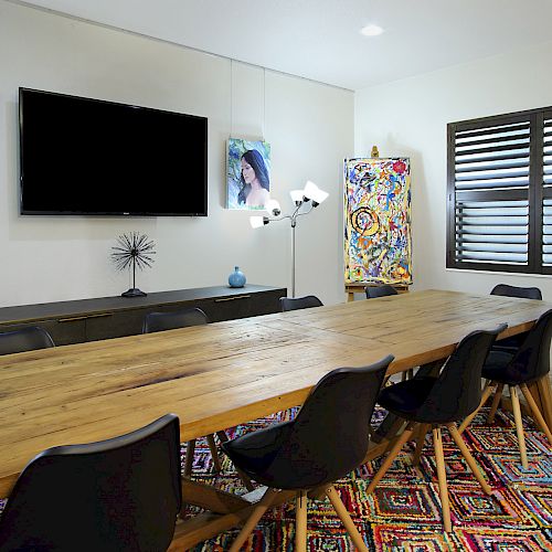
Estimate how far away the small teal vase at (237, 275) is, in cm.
492.6
